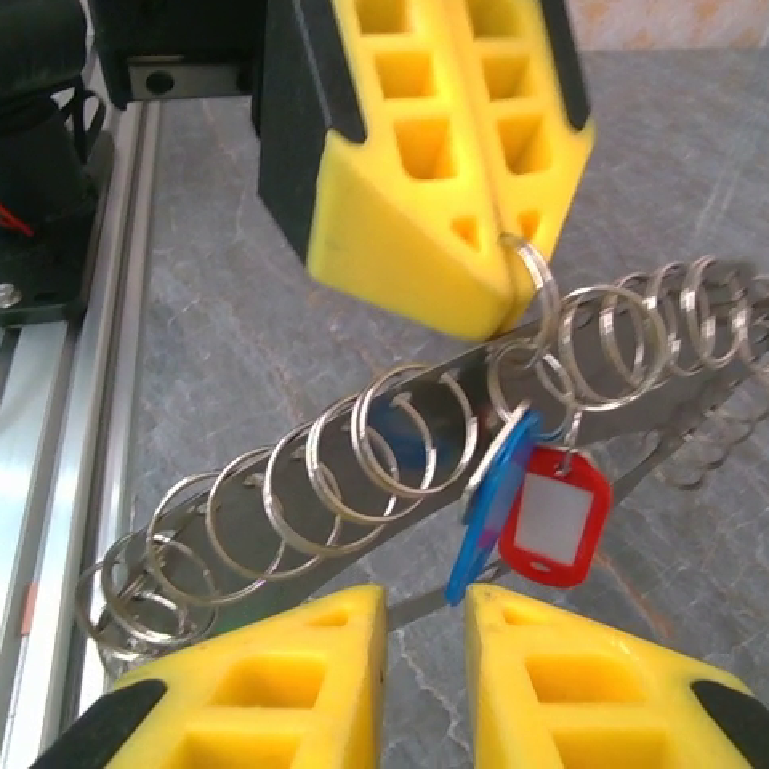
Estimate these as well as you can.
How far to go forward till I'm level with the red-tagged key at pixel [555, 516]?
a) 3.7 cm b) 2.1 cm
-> a
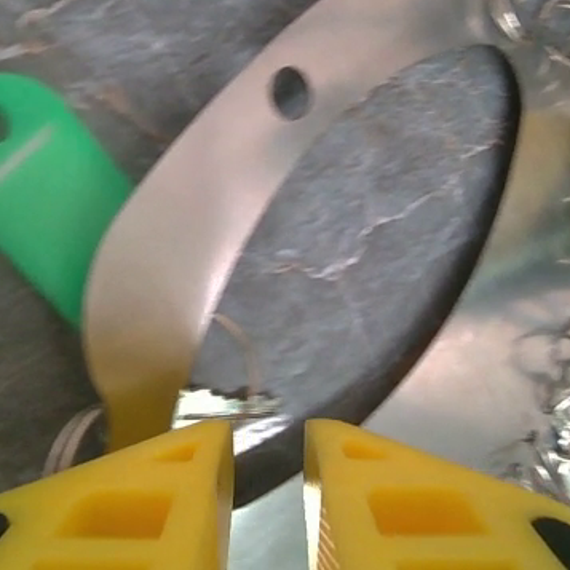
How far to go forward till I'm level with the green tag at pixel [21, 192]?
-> 1.0 cm
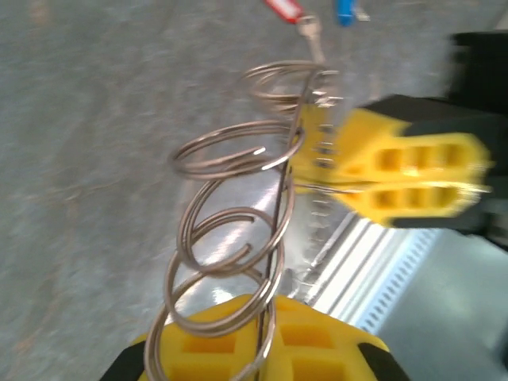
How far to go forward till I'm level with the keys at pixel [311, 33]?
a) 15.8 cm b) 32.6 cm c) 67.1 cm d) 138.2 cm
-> b
